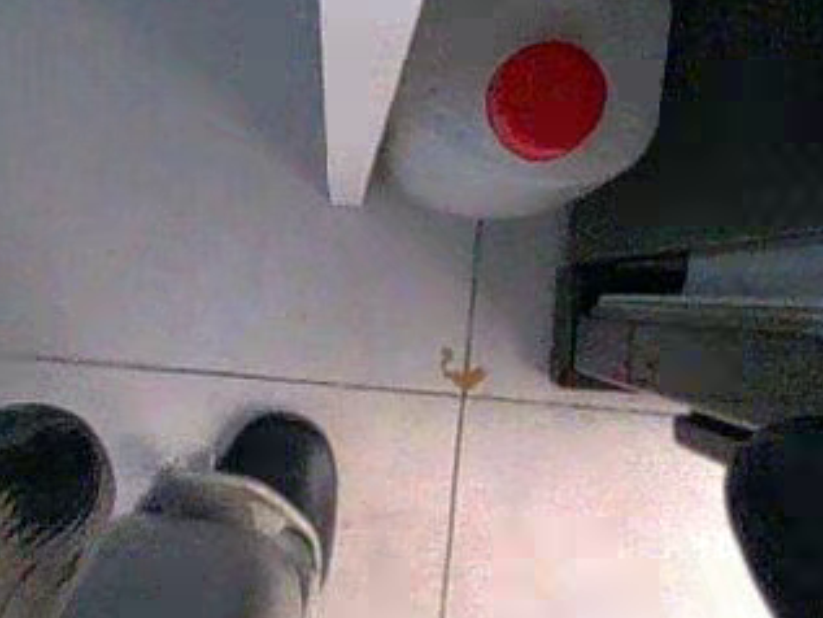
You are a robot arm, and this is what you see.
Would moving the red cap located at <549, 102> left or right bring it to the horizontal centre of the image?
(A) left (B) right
A
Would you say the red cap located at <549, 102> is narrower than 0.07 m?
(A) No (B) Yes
B
